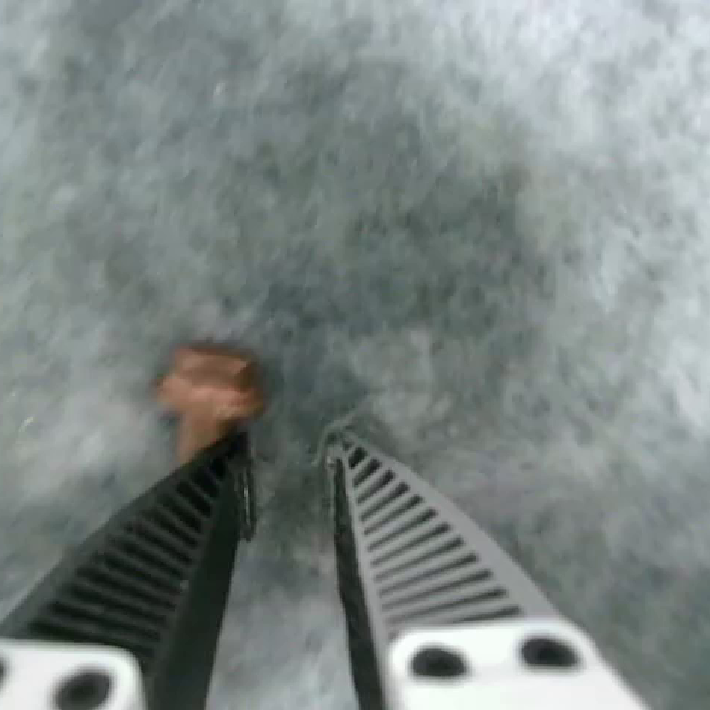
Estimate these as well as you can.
[request] Were the photo printed and hung upside down on a wall, which of the copper-coloured bolt at [209, 388] or the grey felt would be seen nearer the ceiling?
[reply] the copper-coloured bolt
[request] If the copper-coloured bolt at [209, 388] drifted to the left in the image and the grey felt didn't move, would the two get closer horizontally?
[reply] no
[request] Which is horizontally closer to the left edge of the image, the grey felt or the copper-coloured bolt at [209, 388]?
[reply] the copper-coloured bolt
